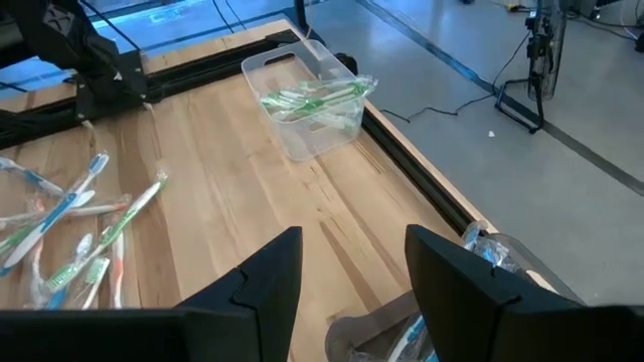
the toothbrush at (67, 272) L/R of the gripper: left
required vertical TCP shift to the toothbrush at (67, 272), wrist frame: down: 17.5 cm
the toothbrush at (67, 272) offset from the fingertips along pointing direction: 21.6 cm
